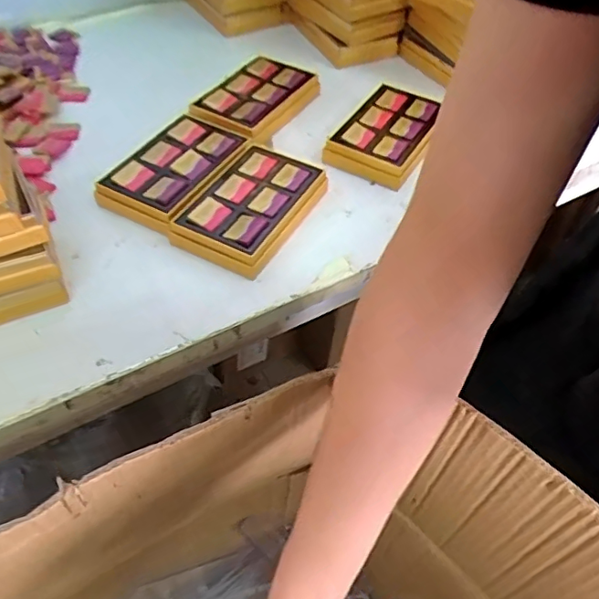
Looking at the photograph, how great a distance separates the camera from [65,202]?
0.632 meters

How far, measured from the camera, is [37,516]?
0.324m

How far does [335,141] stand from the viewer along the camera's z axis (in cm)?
68.2

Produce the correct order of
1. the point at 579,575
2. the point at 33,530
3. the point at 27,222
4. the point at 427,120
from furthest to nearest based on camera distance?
the point at 427,120
the point at 27,222
the point at 579,575
the point at 33,530

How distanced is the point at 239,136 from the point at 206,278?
0.209m

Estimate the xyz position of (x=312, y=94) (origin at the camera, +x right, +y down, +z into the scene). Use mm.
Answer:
(19, -287, 776)

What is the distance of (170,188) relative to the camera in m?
0.606

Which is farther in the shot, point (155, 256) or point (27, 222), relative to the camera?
point (155, 256)

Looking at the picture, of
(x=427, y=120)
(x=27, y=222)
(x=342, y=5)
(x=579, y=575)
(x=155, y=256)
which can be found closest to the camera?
(x=579, y=575)

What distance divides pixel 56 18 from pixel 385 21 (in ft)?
1.715

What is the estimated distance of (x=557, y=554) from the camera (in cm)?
38.7

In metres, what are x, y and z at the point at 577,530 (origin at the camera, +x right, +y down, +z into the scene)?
(0.181, 0.150, 0.361)

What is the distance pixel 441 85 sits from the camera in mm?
940

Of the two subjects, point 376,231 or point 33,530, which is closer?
point 33,530

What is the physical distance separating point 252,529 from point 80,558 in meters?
0.263

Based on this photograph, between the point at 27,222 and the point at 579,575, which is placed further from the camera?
the point at 27,222

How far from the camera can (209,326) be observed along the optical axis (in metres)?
0.528

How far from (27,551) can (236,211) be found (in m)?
0.365

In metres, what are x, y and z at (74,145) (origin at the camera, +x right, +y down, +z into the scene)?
(-0.290, -0.198, 0.714)

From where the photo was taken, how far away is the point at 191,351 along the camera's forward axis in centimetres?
52.1

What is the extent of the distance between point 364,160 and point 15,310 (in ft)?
1.375

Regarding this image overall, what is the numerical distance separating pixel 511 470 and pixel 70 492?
288mm

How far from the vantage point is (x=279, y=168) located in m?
0.635
